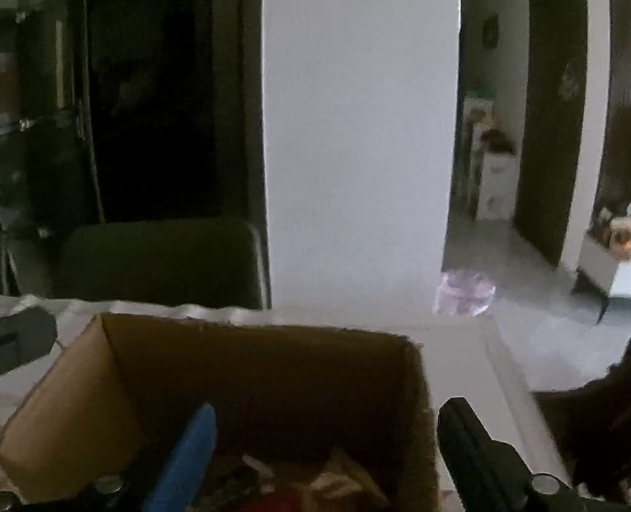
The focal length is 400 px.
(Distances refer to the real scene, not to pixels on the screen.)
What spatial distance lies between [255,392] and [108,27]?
1556 mm

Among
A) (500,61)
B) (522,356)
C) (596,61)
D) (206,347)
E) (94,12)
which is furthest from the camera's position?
(500,61)

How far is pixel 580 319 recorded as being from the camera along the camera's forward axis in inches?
72.69

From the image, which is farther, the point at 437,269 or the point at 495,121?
the point at 495,121

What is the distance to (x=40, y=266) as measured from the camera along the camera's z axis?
1.620m

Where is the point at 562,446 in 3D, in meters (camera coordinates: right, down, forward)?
(0.326, 0.244, 0.415)

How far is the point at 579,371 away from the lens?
1.462 metres

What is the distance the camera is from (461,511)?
267 millimetres

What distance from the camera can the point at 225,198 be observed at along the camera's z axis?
147.2 centimetres

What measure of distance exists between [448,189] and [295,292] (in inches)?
25.36

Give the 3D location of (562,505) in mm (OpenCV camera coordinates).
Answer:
(51, 51, 60)

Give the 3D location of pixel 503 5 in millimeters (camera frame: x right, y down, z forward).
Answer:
(1693, -2370, 2908)

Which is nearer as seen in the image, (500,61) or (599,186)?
(599,186)

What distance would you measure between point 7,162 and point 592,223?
3.096 meters

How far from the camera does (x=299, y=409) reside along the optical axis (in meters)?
0.282

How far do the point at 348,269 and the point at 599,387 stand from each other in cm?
102.1

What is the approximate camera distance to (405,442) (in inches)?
9.33

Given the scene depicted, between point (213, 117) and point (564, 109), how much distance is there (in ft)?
7.499

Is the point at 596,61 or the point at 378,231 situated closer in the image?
the point at 378,231

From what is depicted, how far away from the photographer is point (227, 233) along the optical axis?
61.8 centimetres

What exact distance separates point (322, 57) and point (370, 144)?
311mm

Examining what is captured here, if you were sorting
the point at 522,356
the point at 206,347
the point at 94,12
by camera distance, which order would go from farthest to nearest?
1. the point at 522,356
2. the point at 94,12
3. the point at 206,347

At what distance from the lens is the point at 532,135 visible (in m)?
2.773
